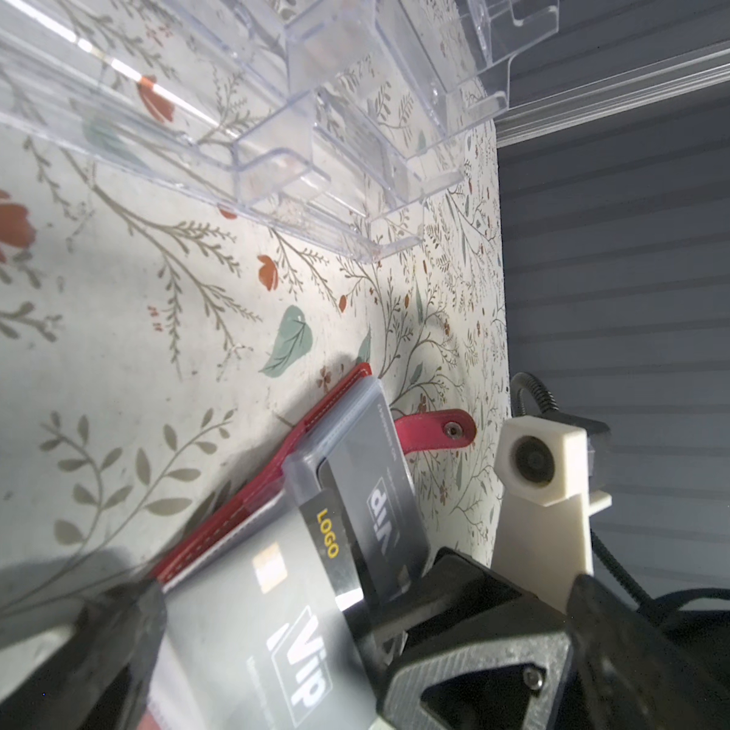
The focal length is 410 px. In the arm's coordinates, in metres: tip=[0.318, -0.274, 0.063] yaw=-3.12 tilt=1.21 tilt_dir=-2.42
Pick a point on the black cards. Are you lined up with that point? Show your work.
Black cards: at (302, 651)
Spot straight below the gripper: (253, 576)
Gap right in the picture ≈ 0.017 m
Gap up in the picture ≈ -0.022 m
Picture right, in the arm's axes = (cos(yaw), sin(yaw)) = (cos(-3.12), sin(-3.12)) = (-1.000, -0.022)
Picture up, in the arm's axes = (-sin(yaw), cos(yaw)) = (0.022, -1.000)
Move = gap right × picture right + gap up × picture up = 0.017 × (-1.000, -0.022) + (-0.022) × (0.022, -1.000) = (-0.017, 0.022) m
New position = tip + move = (0.318, -0.274) + (-0.017, 0.022) = (0.301, -0.252) m
Length of the move = √((-0.017)² + 0.022²) = 0.028 m
Lined up (within 0.02 m)? 0.028 ≥ 0.02, so no
